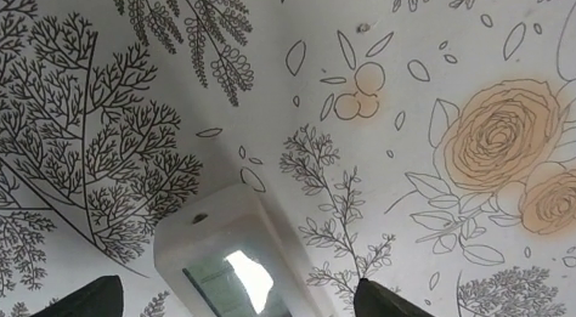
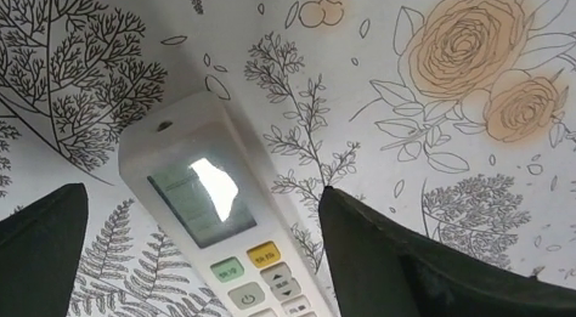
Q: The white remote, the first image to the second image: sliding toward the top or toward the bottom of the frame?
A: toward the top
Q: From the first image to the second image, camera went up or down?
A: down
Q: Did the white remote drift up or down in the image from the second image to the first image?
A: down
